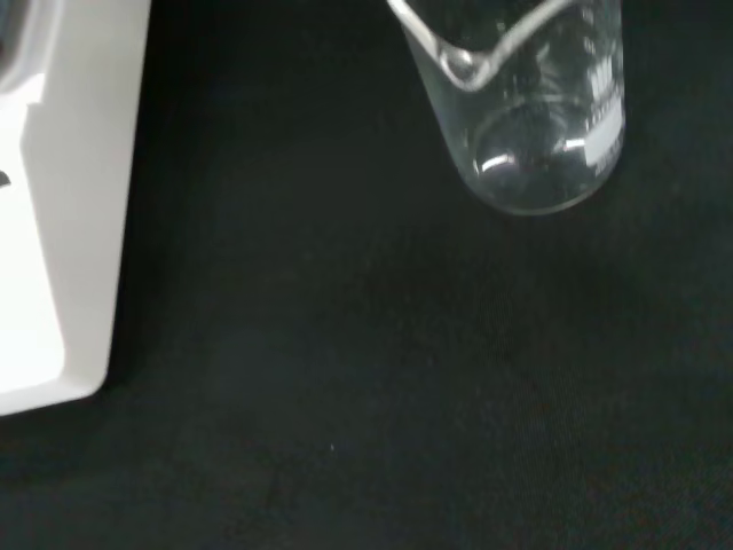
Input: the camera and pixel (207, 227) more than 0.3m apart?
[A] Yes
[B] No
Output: [B]
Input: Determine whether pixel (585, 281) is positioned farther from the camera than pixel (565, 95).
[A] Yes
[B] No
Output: [A]
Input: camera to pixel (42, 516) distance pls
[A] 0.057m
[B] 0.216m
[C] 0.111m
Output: [B]
